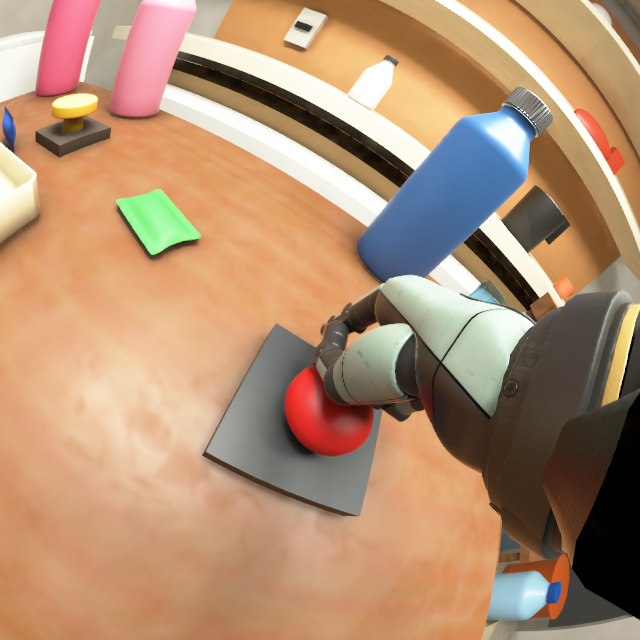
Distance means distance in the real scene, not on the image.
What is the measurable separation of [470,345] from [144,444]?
6.86 inches

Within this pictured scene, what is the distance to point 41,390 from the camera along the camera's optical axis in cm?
10.6

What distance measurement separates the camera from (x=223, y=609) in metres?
0.091

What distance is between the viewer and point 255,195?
0.335 metres

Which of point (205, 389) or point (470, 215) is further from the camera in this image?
point (470, 215)

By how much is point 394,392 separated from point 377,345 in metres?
0.017

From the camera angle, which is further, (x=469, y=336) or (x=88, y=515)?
(x=88, y=515)

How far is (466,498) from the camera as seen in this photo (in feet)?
0.748

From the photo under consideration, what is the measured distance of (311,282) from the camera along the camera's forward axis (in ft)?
0.956

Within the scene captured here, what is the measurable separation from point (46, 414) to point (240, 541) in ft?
0.472

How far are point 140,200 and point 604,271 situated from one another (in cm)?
241.9

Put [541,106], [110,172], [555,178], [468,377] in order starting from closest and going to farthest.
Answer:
[468,377], [541,106], [110,172], [555,178]

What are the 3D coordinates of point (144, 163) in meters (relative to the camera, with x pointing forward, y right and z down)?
(0.263, -0.225, -0.200)

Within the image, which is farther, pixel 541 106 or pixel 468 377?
pixel 541 106

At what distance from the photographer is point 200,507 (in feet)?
0.419

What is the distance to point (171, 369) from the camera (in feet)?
0.551

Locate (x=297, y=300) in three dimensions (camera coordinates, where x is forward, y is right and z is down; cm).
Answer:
(26.6, -2.2, -1.9)

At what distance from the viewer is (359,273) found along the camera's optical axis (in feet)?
1.148

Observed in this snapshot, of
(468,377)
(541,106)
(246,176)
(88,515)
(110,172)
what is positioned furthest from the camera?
(246,176)

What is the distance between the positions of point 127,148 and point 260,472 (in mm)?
417

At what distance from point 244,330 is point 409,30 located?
156.7cm

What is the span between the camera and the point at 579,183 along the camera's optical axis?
91.4 cm

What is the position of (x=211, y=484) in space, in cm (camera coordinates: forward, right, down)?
(14.0, -6.7, 10.1)
